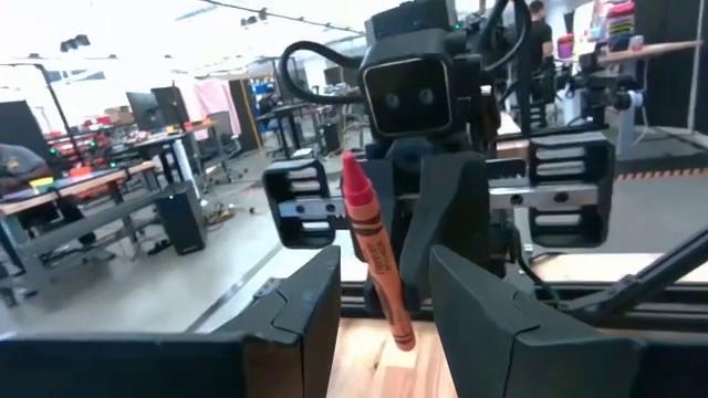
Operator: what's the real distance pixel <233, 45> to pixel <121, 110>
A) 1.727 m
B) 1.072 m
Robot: A)
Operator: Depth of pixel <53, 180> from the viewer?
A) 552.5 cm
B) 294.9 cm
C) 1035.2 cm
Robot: B)
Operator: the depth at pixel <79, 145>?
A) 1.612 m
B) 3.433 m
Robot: B)
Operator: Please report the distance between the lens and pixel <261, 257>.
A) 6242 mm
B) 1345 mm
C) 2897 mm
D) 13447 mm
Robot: C)
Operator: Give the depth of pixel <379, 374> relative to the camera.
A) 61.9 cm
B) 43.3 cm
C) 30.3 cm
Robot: B)
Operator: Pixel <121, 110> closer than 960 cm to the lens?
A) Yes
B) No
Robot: A)
